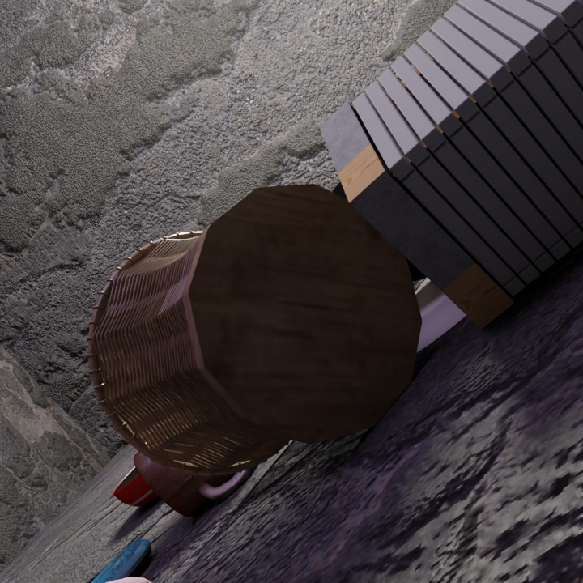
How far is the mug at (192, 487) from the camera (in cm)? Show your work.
Edge pixels: (133, 459), (249, 476)
Actual span ~ 12.0 cm
Apparent span = sqrt((249 - 133)**2 + (476 - 459)**2) = 117 px
Focal length ~ 740 px
Depth = focal length * actual span / apparent span = 740 * 12.0 / 117 = 75.9 cm
